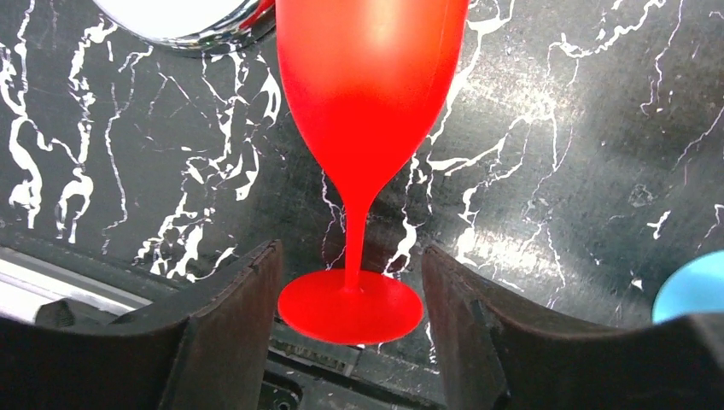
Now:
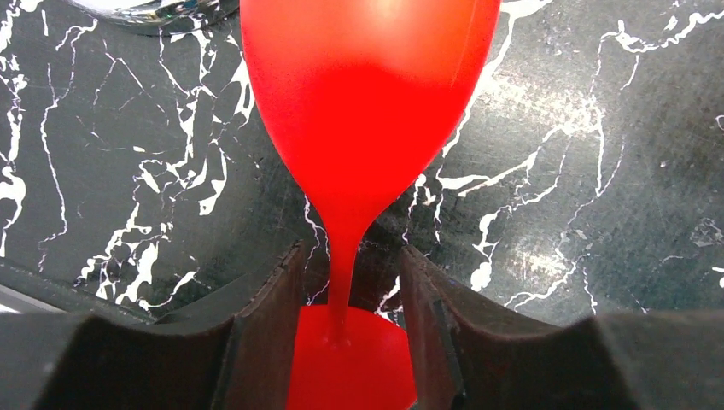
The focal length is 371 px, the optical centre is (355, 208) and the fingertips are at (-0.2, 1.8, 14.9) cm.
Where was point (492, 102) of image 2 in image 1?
[468, 99]
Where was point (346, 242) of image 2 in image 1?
[356, 216]
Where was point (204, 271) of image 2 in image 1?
[241, 246]
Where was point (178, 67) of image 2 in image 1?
[217, 82]
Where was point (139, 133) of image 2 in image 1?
[186, 136]
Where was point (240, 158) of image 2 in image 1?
[269, 152]
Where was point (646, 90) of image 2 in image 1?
[586, 85]
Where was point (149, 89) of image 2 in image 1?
[194, 100]
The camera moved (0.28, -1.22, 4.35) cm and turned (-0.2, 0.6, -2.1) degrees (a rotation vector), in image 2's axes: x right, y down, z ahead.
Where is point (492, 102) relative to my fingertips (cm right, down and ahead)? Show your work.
Same point in image 1: (468, 99)
Lens distortion: small
With the camera's turn undone = (468, 99) rotated by (0.2, -0.6, 2.1) degrees = (468, 102)
Parallax in x = 468 - 492 = -24 px
Pixels from centre = 468 - 355 = 113 px
Depth = (focal length * move right - pixels from centre * move ahead) / parallax = (371 * 0.28 - 113 * 4.35) / (-24) = (103.88 - 491.55) / (-24) = -387.67 / (-24) = 16.2 cm
Right of the camera = (x - centre x) * depth / focal length = (492 - 355) * 16.2 / 371 = 6.0 cm
Down from the camera = (y - centre y) * depth / focal length = (102 - 208) * 16.2 / 371 = -4.6 cm
From the fingertips = (right, down, depth) - fingertips = (6.0, -4.6, 16.2) - (-0.2, 1.8, 14.9) = (6.2, -6.4, 1.3) cm
Between the fingers? no
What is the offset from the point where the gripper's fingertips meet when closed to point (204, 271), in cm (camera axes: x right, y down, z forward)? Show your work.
Same point in image 1: (241, 246)
Lens distortion: small
With the camera's turn undone = (241, 246) rotated by (0.2, -0.6, 2.1) degrees = (235, 241)
Parallax in x = 235 - 204 = 31 px
Pixels from centre = 235 - 355 = -120 px
Depth = (focal length * move right - pixels from centre * move ahead) / parallax = (371 * 0.28 - (-120) * 4.35) / 31 = (103.88 - (-522)) / 31 = 625.88 / 31 = 20.2 cm
Right of the camera = (x - centre x) * depth / focal length = (204 - 355) * 20.2 / 371 = -8.2 cm
Down from the camera = (y - centre y) * depth / focal length = (271 - 208) * 20.2 / 371 = 3.4 cm
From the fingertips = (right, down, depth) - fingertips = (-8.2, 3.4, 20.2) - (-0.2, 1.8, 14.9) = (-8.0, 1.6, 5.3) cm
Between the fingers? no
